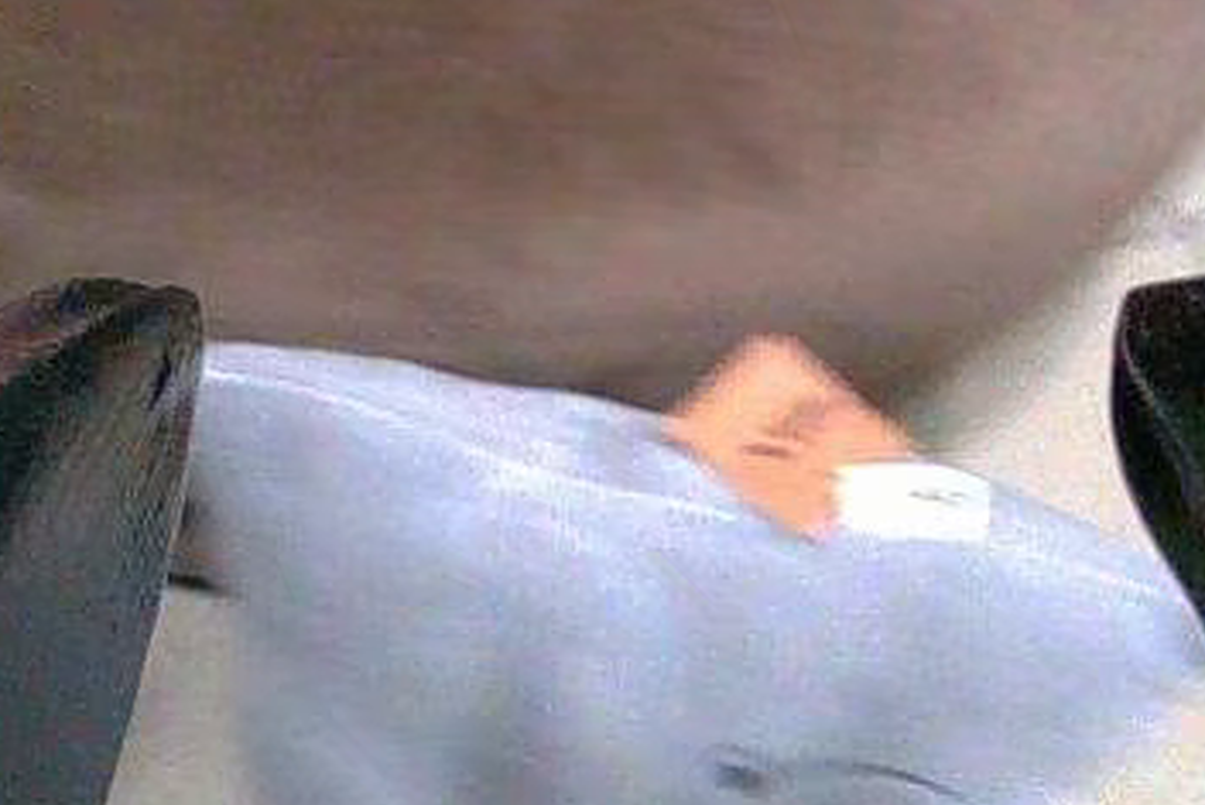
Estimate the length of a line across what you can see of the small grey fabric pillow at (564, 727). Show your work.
Real size ≈ 22.1 cm
Edge pixels: (242, 687), (1064, 790)
Size in the image = √((1064 − 242)² + (790 − 687)²) = 828 px
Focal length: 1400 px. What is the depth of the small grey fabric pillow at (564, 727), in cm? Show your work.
Depth = focal length × real size ÷ size in the image = 1400 × 22.1 ÷ 828 = 37.4 cm
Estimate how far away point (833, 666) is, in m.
0.340
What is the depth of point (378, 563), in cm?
34.2
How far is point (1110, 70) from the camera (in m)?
0.457
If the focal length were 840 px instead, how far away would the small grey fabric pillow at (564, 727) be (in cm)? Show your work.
Depth = focal length × real size ÷ size in the image = 840 × 22.1 ÷ 828 = 22.4 cm
